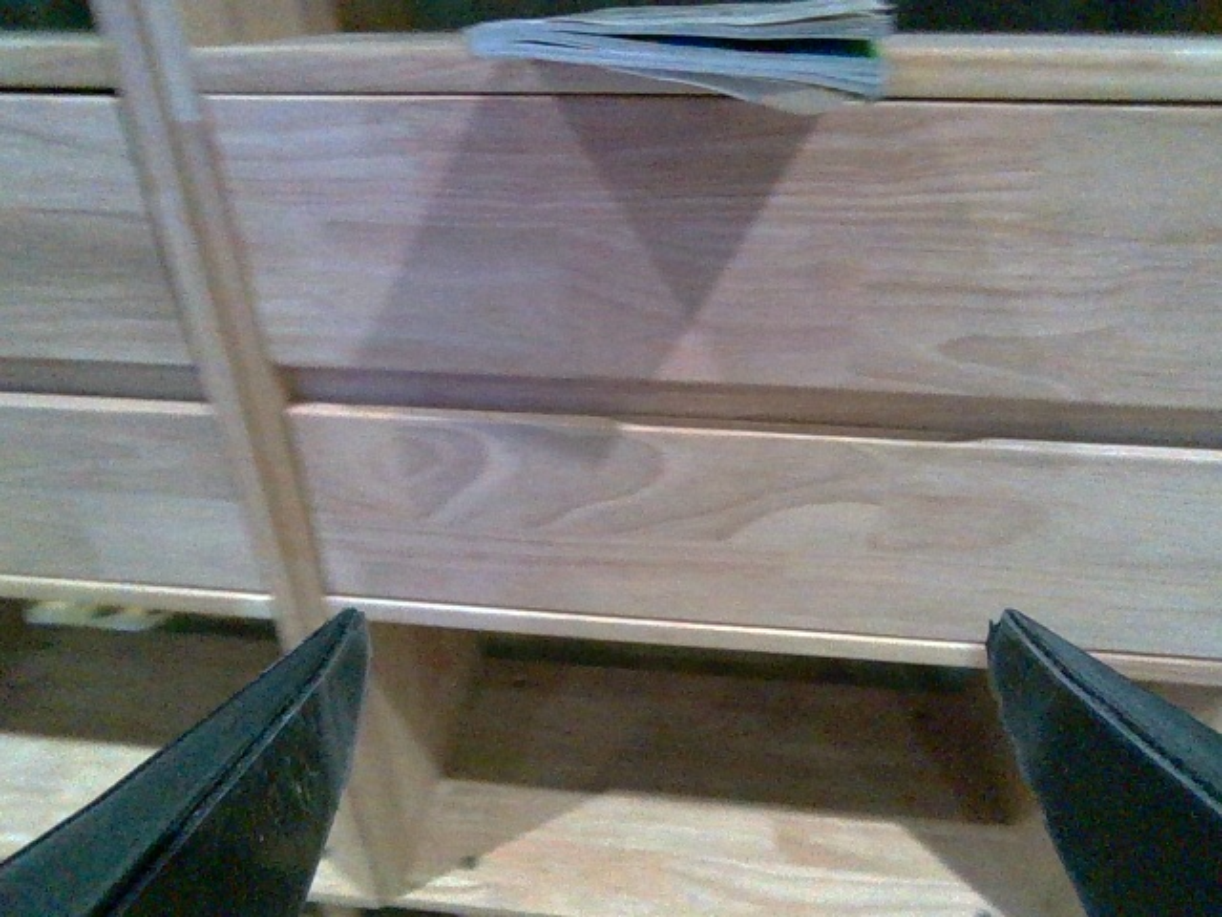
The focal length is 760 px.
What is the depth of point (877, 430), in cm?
40.7
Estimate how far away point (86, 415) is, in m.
0.456
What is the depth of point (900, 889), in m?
0.676
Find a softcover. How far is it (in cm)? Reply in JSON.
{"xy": [711, 48], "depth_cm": 28.0}
